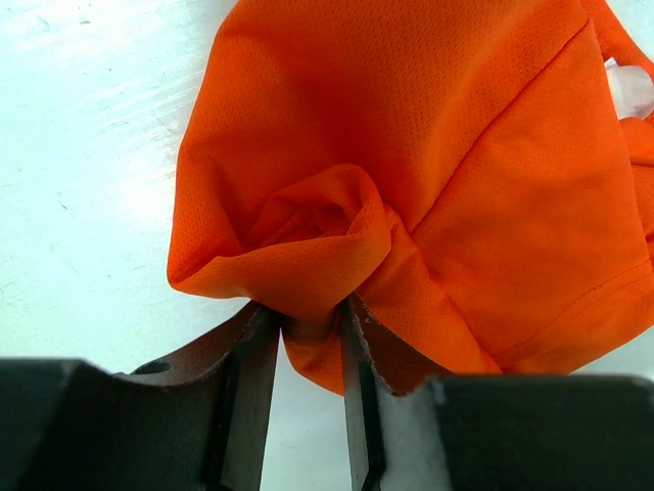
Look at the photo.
From where the picture was taken, the surface at [607, 235] is about 169 mm away.
The surface at [248, 272] sits 121 mm from the camera.
The real-world distance between the surface at [28, 447] and the surface at [248, 272] is approximately 92 mm.
